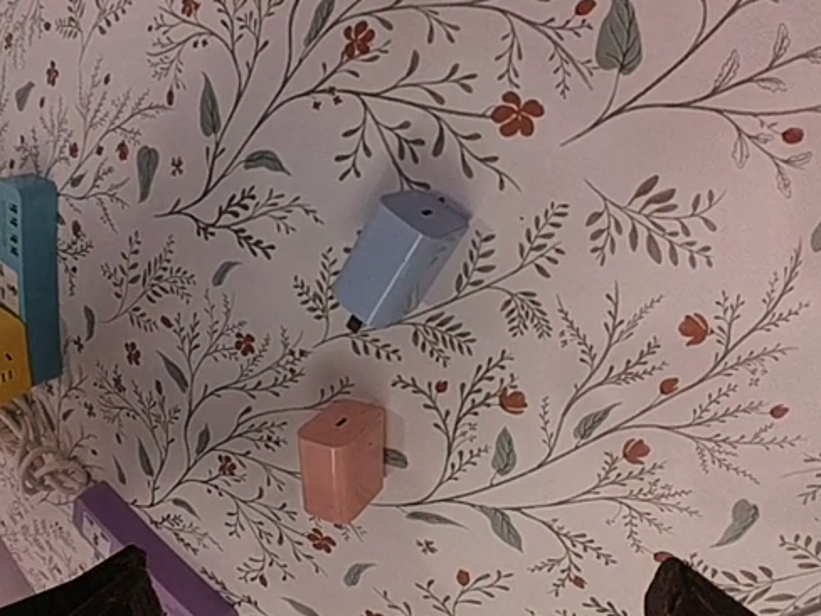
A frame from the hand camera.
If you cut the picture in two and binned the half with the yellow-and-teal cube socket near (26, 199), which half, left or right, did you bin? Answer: Left
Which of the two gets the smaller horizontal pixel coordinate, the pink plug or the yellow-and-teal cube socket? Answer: The yellow-and-teal cube socket
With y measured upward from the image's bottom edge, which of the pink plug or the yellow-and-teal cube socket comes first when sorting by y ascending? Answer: The pink plug
